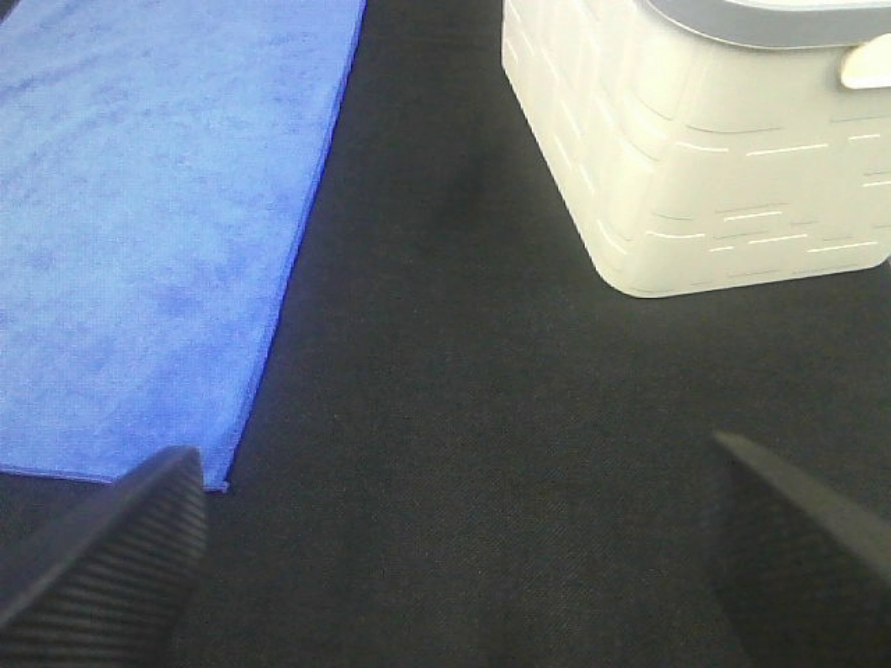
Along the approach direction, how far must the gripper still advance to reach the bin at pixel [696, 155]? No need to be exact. 10 in
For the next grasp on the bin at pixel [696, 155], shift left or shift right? right
